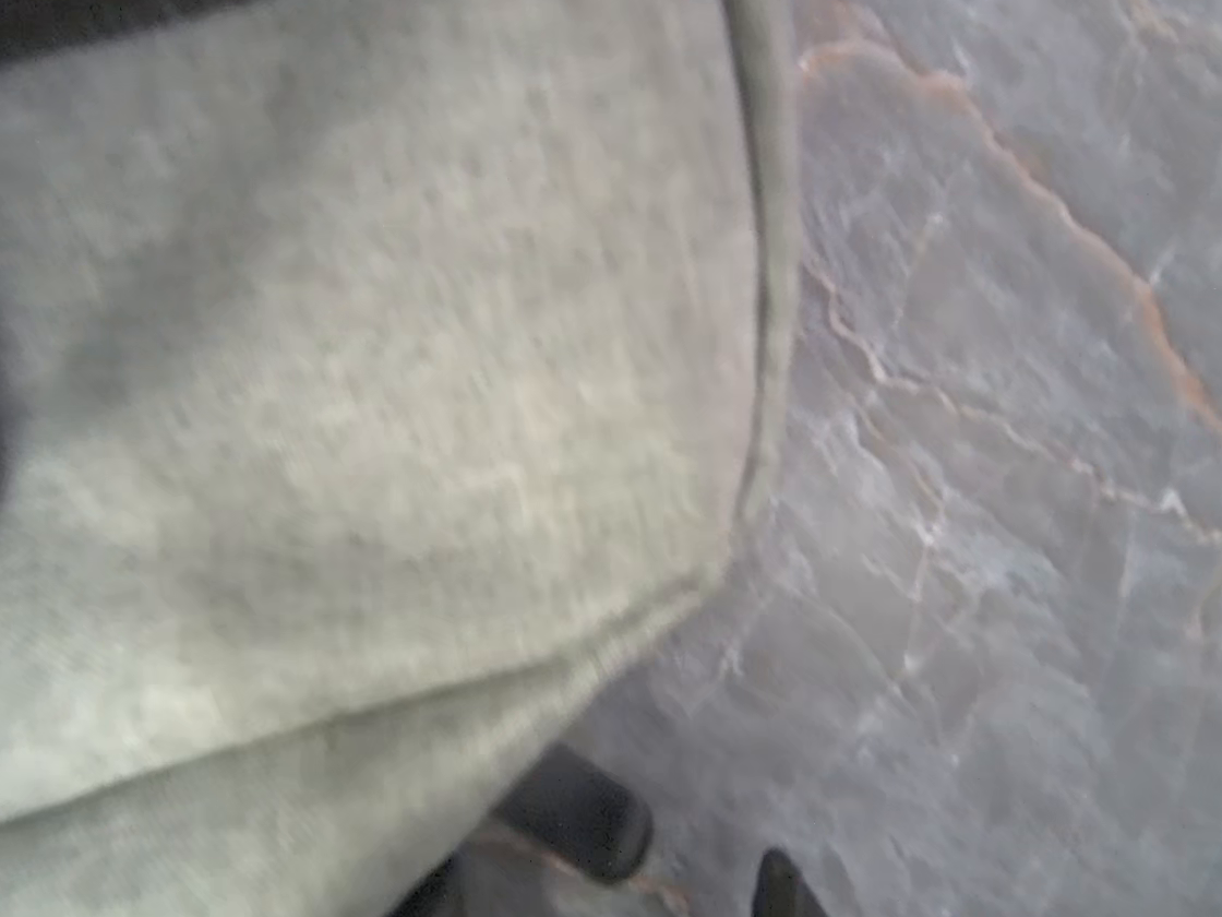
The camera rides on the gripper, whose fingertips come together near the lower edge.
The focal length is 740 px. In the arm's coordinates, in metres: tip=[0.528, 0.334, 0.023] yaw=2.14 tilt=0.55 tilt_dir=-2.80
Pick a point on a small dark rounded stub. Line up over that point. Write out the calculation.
Small dark rounded stub: at (574, 809)
Going straight down, the gripper lands at: (588, 896)
Offset right in the picture ~ -0.002 m
Offset up in the picture ~ 0.011 m
Picture right, in the arm's axes = (cos(yaw), sin(yaw)) = (cos(2.14), sin(2.14)) = (-0.539, 0.842)
Picture up, in the arm's axes = (-sin(yaw), cos(yaw)) = (-0.842, -0.539)
Move = offset right * picture right + offset up * picture up = -0.002 * (-0.539, 0.842) + 0.011 * (-0.842, -0.539) = (-0.008, -0.008) m
New position = tip + move = (0.528, 0.334) + (-0.008, -0.008) = (0.520, 0.326) m
Distance to move = sqrt((-0.008)**2 + (-0.008)**2) = 0.011 m
Lined up before moving (within 0.02 m)? 0.011 < 0.02, so yes
